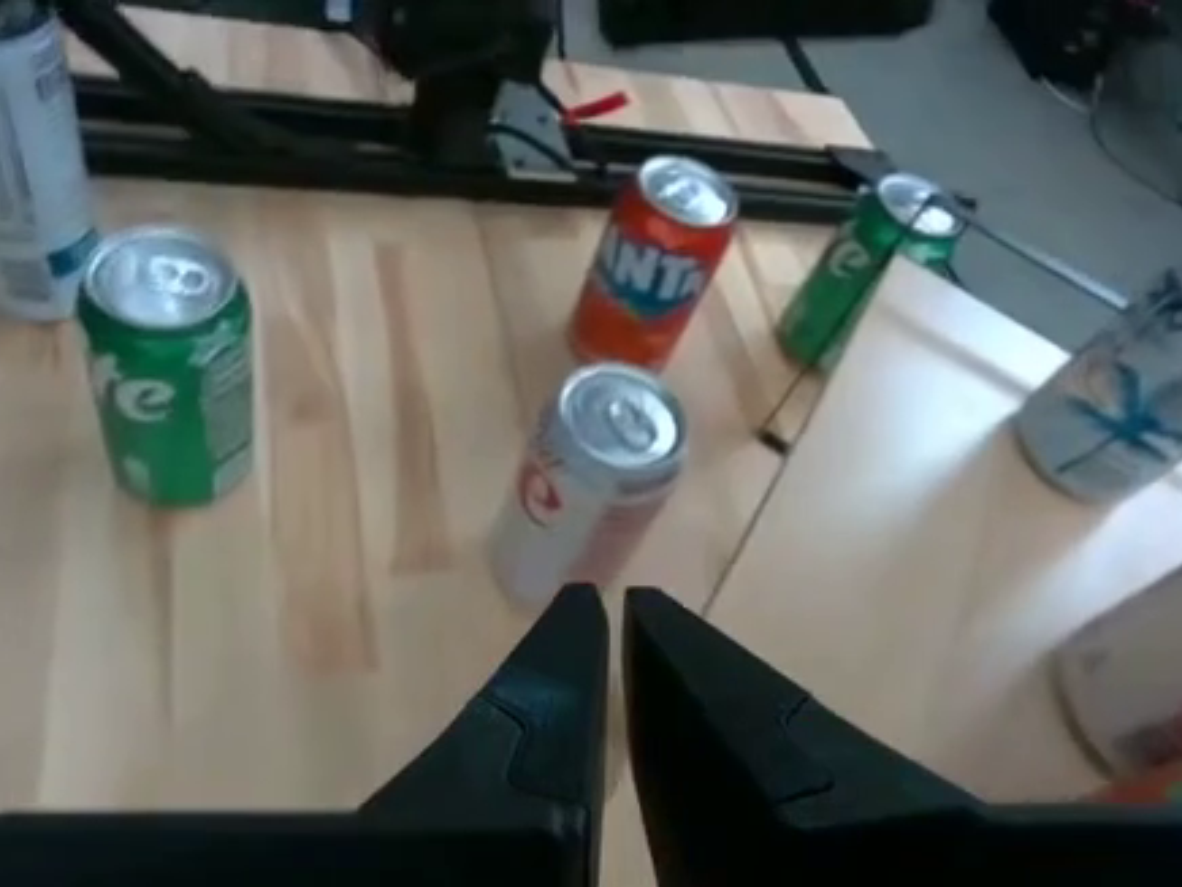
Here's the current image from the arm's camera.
To make space for a caption beside the Diet Coke can at pixel (603,459), away from the green can at pixel (164,302), should the image be padded on the left or right edge?
right
Facing the camera, which way do I nudge the Diet Coke can at pixel (603,459) so it gets nearer the green can at pixel (164,302), my left or right?
right
